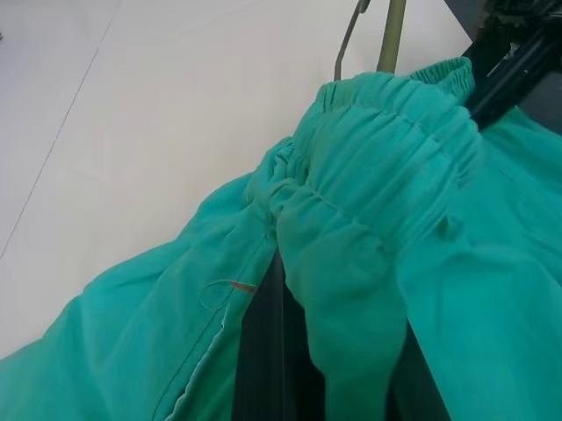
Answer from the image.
**Depth reading at the point at <336, 176>? (Unit: m) Return JSON.**
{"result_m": 0.064}

**Find the distance between the point at <159, 39> and the point at <128, 196>. (Unit: m) Return JSON.**
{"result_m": 0.206}

**Depth reading at the point at <13, 203>? (Unit: m) Return JSON.**
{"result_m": 0.250}

**Which is at less depth: the point at <128, 196> or the point at <159, 39>? Return JSON.**
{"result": "point at <128, 196>"}

**Tell me whether the point at <120, 235> is closer to the camera than the point at <319, 189>. Return JSON.**
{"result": false}

**Find the distance between the point at <380, 175> and the camera. (Unit: m) Return JSON.**
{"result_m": 0.061}

**How far do you reckon the point at <13, 203> is from the point at <336, 176>? (Unit: m) Return JSON.**
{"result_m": 0.278}

